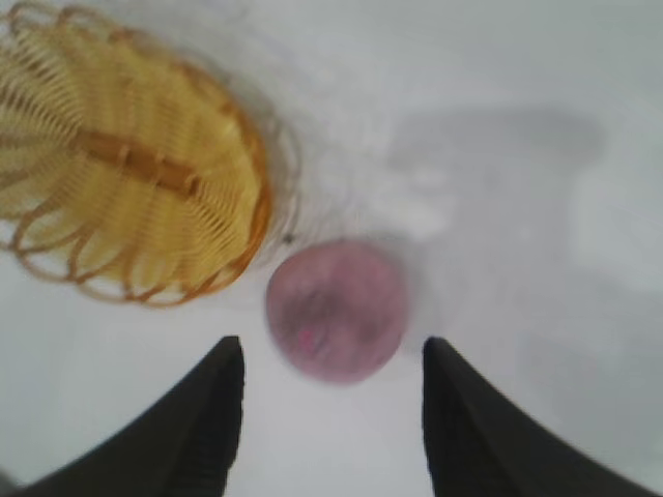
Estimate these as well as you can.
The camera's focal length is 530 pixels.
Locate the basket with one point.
(125, 176)
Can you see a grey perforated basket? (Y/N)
N
